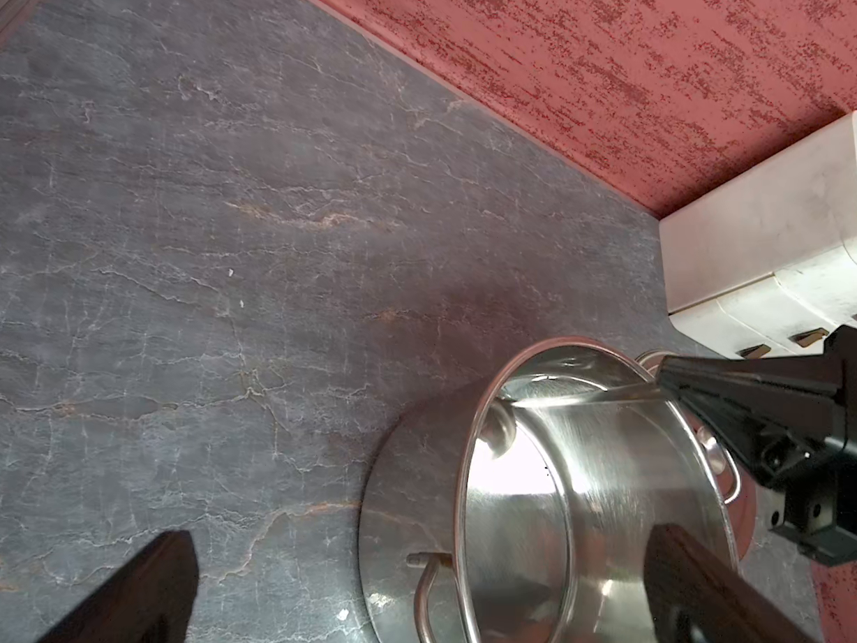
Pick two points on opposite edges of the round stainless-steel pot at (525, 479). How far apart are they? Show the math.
Real size: about 29.4 cm
Edges: (360, 521), (727, 521)
Apparent size = 727 - 360 = 367 px
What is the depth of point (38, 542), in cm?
30.1
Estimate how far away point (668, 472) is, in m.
0.42
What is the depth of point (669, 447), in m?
0.41
